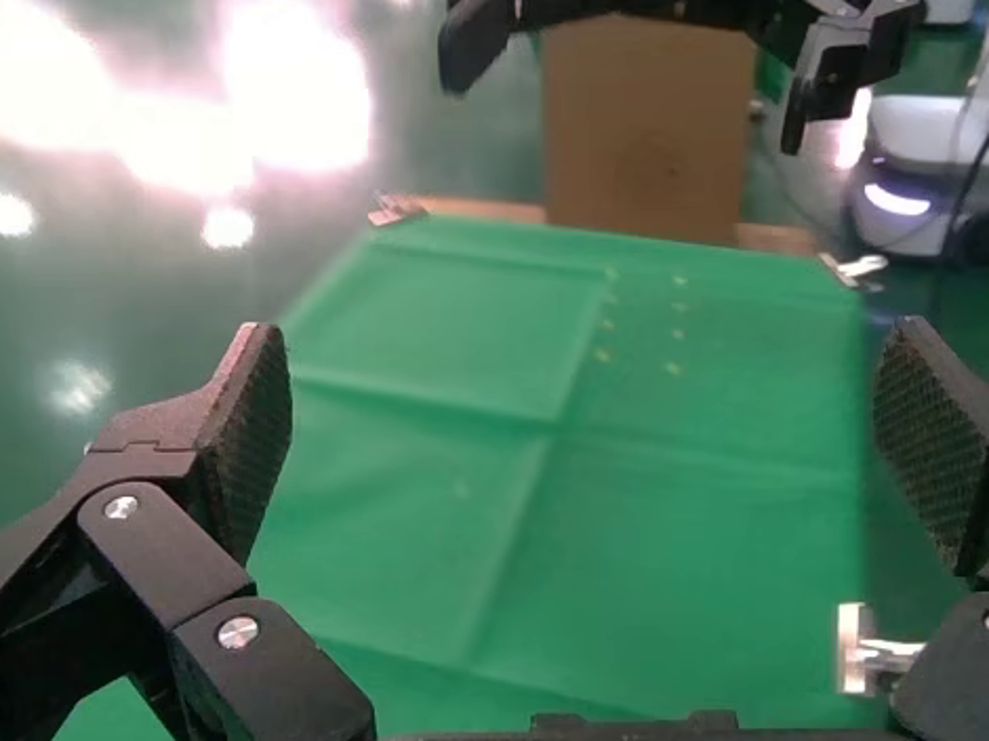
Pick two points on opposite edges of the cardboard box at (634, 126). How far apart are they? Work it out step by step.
Actual size ≈ 42.0 cm
Endpoints: (544, 117), (749, 139)
Apparent size = √((749 − 544)² + (139 − 117)²) = 206 px
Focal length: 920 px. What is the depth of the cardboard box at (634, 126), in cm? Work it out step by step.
Depth = focal length × actual size / apparent size = 920 × 42.0 / 206 = 187.6 cm
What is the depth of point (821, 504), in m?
0.779
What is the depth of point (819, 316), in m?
1.012
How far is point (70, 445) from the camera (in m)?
1.986
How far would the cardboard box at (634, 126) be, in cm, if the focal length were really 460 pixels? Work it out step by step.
Depth = focal length × actual size / apparent size = 460 × 42.0 / 206 = 93.8 cm
